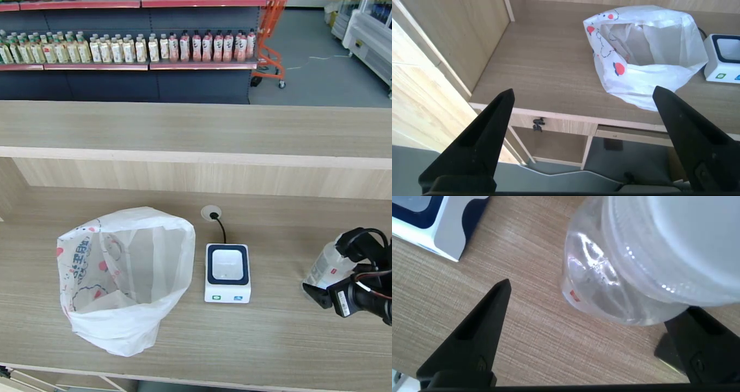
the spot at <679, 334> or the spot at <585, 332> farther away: the spot at <585, 332>
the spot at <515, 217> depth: 22.8 cm
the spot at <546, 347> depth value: 21.4 cm
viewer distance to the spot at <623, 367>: 21.8 cm
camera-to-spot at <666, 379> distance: 22.0 cm
